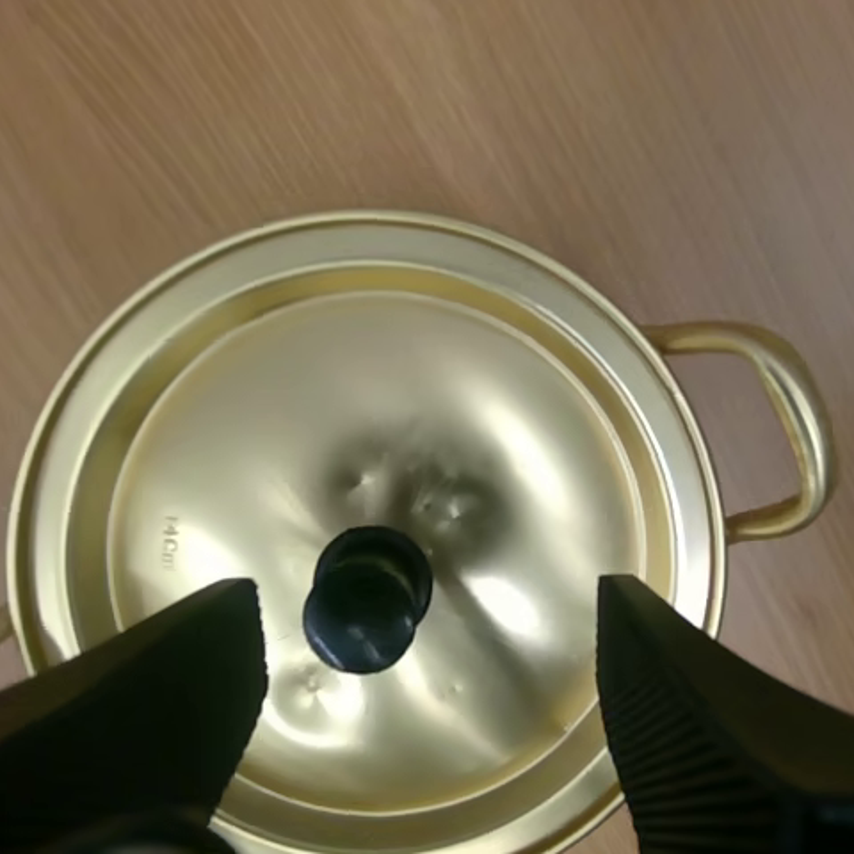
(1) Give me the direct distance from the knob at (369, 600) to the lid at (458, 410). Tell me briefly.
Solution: Around 1.9 inches, point to point.
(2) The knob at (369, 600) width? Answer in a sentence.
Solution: I'd estimate 1.0 inches.
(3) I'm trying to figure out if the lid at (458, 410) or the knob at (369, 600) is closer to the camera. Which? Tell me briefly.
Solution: The knob, by the look of it.
